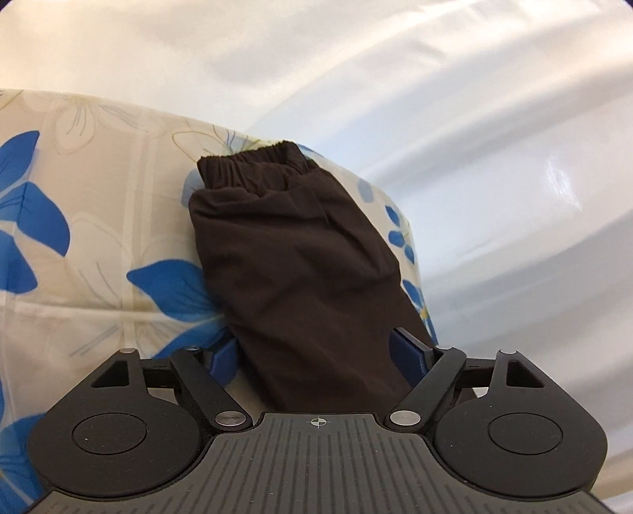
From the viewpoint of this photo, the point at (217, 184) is 164 mm away.
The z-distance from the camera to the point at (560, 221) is 303 mm.
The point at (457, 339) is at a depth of 424 mm.
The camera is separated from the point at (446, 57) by 324 mm.
